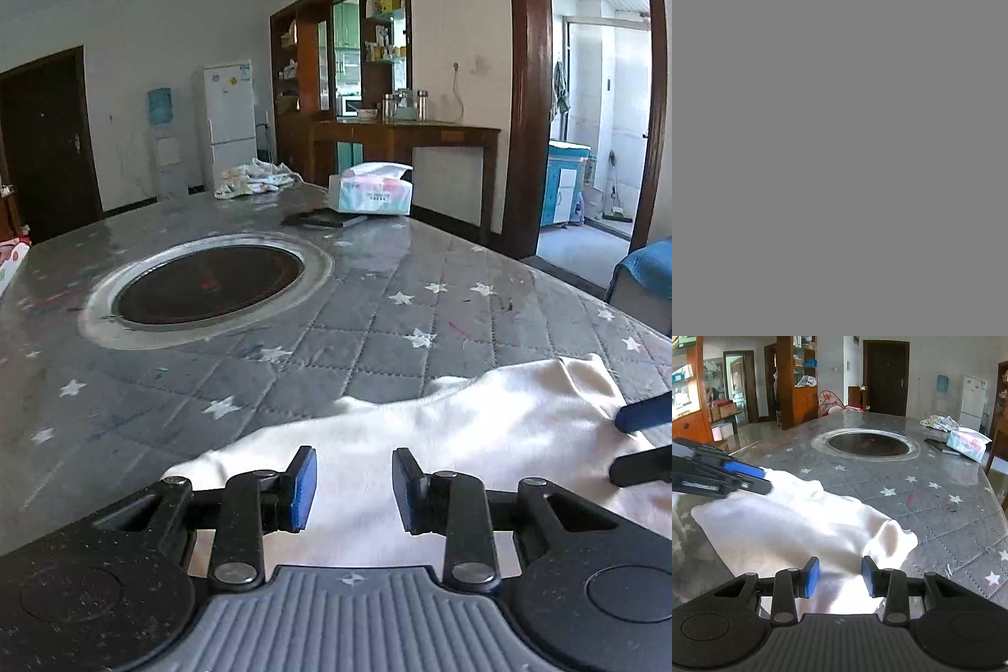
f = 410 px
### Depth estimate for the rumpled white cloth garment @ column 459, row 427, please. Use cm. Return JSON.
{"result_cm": 20.8}

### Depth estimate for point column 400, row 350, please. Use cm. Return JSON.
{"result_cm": 32.1}

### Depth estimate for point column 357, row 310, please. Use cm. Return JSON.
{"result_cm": 38.1}

